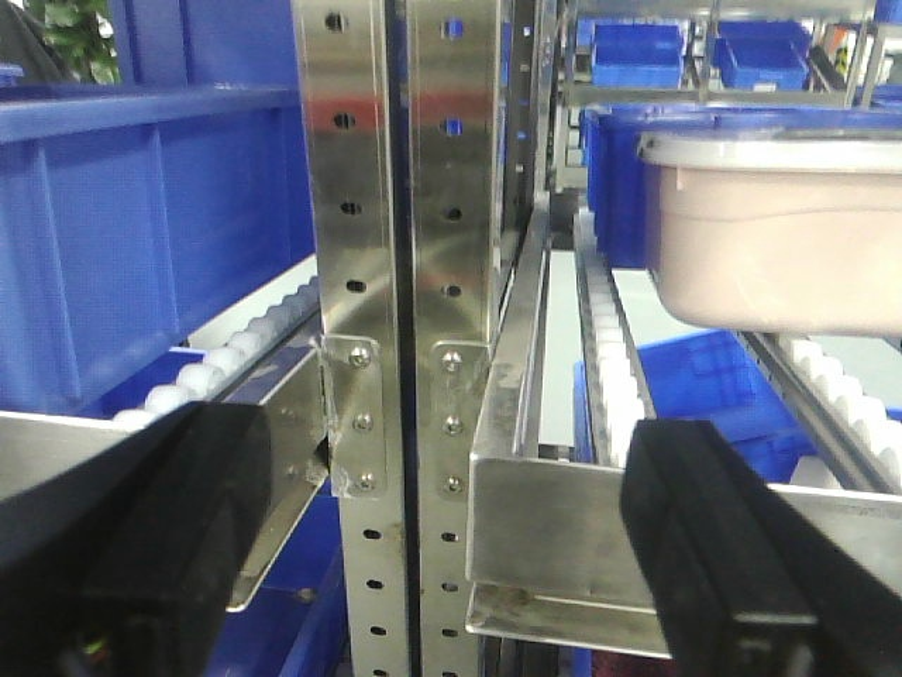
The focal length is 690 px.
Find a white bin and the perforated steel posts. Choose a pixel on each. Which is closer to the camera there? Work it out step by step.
White bin: pixel (775, 226), depth ≈ 52.9 cm
Perforated steel posts: pixel (430, 268), depth ≈ 40.1 cm
Depths: 40.1 < 52.9
Closer: perforated steel posts
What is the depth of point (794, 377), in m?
0.489
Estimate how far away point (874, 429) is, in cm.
40.5
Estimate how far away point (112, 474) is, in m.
0.086
